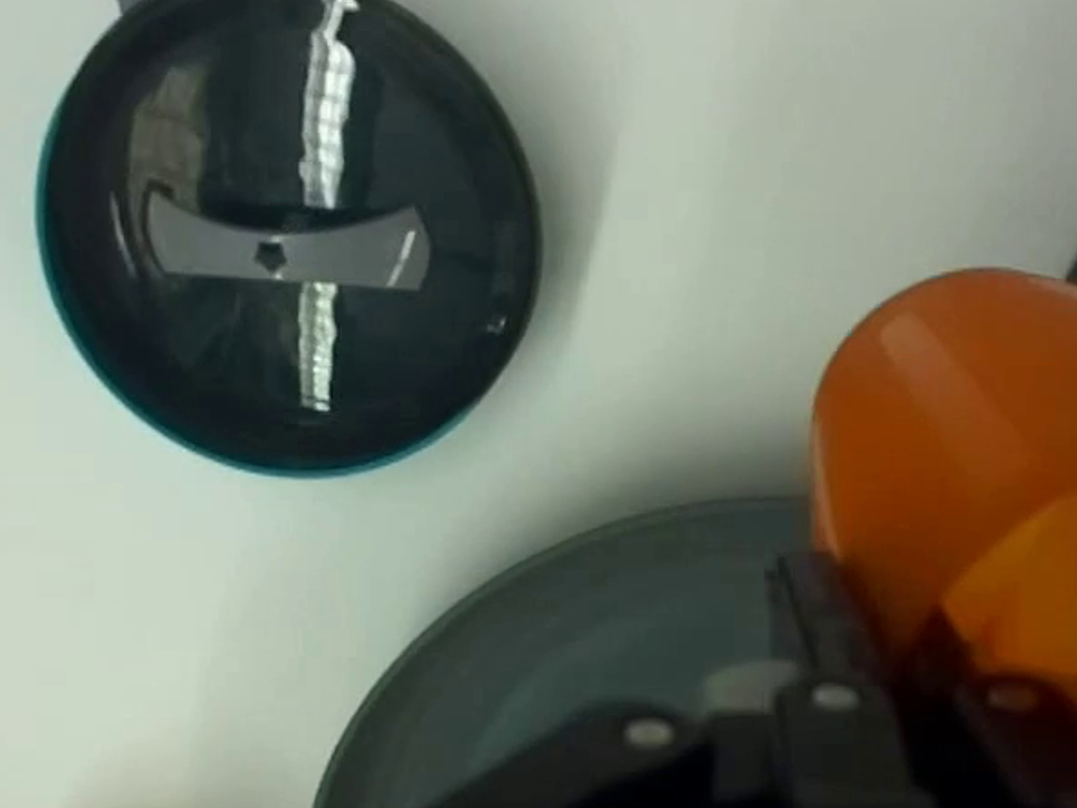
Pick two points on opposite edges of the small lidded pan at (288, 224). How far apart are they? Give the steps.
Real span ~ 10.8 cm
Edge pixels: (47, 145), (516, 139)
Span in the image = sqrt((516 - 47)**2 + (145 - 139)**2) = 469 px
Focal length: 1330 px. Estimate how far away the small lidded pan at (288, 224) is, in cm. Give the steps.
Depth = focal length * real span / span in the image = 1330 * 10.8 / 469 = 30.6 cm
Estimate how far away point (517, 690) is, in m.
0.372
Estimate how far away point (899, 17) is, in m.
0.312
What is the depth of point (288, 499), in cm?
36.1
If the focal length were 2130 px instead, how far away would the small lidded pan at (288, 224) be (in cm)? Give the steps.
Depth = focal length * real span / span in the image = 2130 * 10.8 / 469 = 49.0 cm
